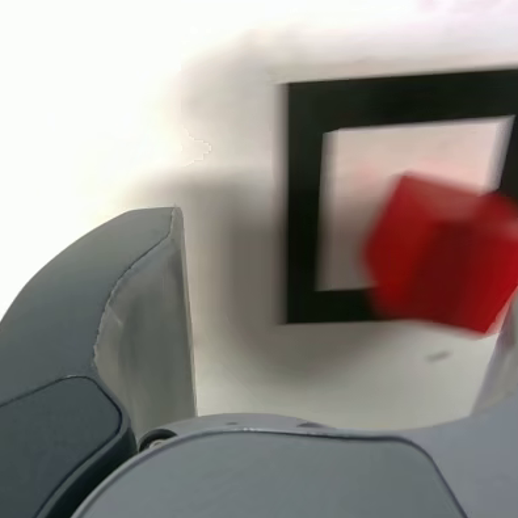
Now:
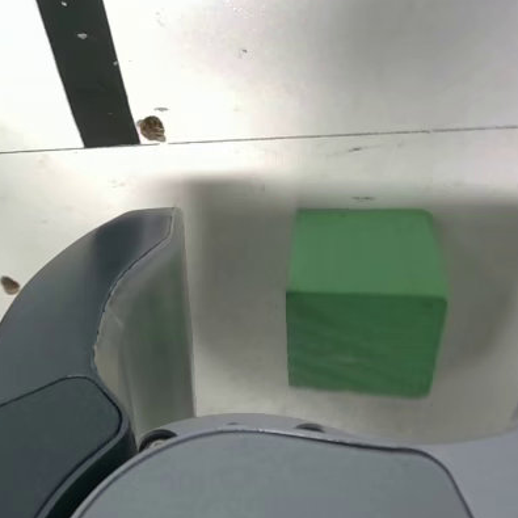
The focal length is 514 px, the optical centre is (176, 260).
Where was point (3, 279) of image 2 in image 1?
out of view
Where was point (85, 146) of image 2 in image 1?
out of view
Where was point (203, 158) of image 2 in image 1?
out of view
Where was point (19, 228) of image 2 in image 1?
out of view
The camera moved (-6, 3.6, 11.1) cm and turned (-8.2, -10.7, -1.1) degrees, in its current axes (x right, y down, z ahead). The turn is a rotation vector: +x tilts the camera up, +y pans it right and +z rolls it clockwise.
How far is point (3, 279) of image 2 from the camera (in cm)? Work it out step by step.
In image 1: out of view, so can't triangulate
Depth by eye ≈ 21.9 cm
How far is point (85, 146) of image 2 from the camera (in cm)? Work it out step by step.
In image 1: out of view, so can't triangulate
Depth by eye ≈ 16.8 cm
